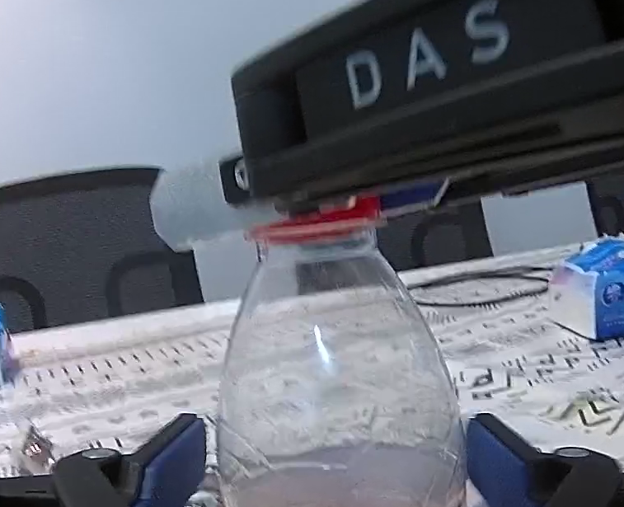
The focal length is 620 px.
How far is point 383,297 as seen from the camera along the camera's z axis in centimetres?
14.0

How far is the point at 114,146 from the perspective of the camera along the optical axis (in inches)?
66.66

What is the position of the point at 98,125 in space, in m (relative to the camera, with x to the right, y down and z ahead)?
(-0.617, -0.372, 1.673)

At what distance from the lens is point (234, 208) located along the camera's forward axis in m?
0.132

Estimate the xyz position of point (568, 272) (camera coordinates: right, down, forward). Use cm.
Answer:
(26.7, 1.8, 60.0)

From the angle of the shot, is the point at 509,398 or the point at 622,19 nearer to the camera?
the point at 622,19

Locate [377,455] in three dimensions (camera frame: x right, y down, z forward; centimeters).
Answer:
(1.4, 4.4, 12.8)

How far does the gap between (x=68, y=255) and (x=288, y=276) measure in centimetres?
100.2

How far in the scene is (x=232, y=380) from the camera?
0.464 ft

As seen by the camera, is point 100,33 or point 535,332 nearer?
point 535,332

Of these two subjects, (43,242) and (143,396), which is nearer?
(143,396)

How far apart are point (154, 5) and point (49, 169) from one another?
579mm

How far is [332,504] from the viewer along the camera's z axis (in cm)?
13.1

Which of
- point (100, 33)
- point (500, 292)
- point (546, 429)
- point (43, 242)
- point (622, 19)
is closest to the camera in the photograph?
point (622, 19)

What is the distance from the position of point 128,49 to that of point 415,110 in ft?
5.947

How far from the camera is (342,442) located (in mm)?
129

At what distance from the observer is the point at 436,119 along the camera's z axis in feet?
0.219

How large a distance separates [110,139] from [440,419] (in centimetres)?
171.1

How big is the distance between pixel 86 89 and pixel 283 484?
5.705ft

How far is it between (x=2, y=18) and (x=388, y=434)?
6.127ft

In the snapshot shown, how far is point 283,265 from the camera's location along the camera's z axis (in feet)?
0.469

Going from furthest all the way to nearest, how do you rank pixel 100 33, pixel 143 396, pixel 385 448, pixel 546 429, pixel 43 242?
pixel 100 33 > pixel 43 242 > pixel 143 396 > pixel 546 429 > pixel 385 448

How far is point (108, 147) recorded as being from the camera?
1.687 metres
